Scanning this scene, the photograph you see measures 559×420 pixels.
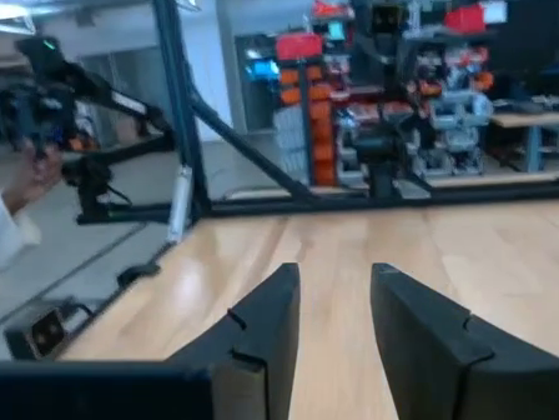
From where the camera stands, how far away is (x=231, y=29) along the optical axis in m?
4.469

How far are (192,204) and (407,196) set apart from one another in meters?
0.416

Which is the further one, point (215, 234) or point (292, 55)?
point (292, 55)

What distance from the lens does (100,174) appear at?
83.2 centimetres

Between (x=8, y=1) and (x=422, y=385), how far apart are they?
591.0 cm

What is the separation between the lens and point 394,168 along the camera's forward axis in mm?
743

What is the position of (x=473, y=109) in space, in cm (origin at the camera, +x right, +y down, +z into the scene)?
(106.5, -55.1, 216.4)

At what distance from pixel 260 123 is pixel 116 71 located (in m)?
1.809

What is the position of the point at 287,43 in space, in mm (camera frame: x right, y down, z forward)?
(54, -1062, 2564)

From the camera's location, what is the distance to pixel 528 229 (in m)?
0.590

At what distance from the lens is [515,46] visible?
3.271 meters

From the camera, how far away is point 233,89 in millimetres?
4637

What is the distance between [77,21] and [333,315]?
535.7 cm

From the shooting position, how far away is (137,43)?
15.471 ft

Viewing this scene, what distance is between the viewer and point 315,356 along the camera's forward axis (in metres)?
0.376

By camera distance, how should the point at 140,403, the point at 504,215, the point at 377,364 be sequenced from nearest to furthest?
the point at 140,403 → the point at 377,364 → the point at 504,215

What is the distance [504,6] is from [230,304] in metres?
3.777

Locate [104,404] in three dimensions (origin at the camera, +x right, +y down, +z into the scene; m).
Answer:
(-0.016, 0.017, 0.036)

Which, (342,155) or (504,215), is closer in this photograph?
(504,215)

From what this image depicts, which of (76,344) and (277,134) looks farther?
(277,134)

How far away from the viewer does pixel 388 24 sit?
0.594 meters

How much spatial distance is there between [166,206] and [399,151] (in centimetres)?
49.4

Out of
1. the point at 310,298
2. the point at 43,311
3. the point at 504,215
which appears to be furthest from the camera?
the point at 504,215
